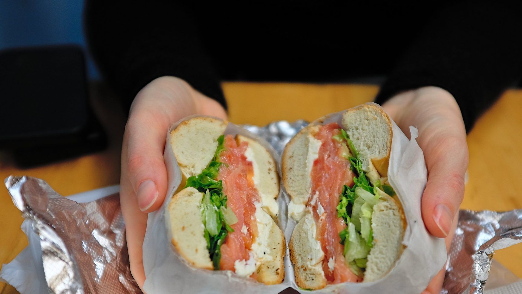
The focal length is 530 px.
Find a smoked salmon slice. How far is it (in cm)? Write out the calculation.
Pixel: (328, 200)
Opposite edges: (327, 124), (334, 283)
Size in pixels = √((334 − 327)² + (283 − 124)²) = 159 px
Real size ≈ 10.0 cm
Depth = focal length × real size ÷ size in pixels = 530 × 10.0 ÷ 159 = 33.3 cm
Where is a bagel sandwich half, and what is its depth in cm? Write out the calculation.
Pixel: (343, 200)
Opposite edges: (340, 282), (345, 111)
Size in pixels = √((345 − 340)² + (282 − 111)²) = 171 px
Real size ≈ 10.5 cm
Depth = focal length × real size ÷ size in pixels = 530 × 10.5 ÷ 171 = 32.5 cm
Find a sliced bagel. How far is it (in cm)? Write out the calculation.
Pixel: (383, 213)
Opposite edges: (323, 286), (354, 108)
Size in pixels = √((354 − 323)² + (286 − 108)²) = 181 px
Real size ≈ 11.2 cm
Depth = focal length × real size ÷ size in pixels = 530 × 11.2 ÷ 181 = 32.8 cm
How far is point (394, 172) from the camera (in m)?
0.30
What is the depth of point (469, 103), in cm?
41.2
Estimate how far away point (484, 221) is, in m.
0.36
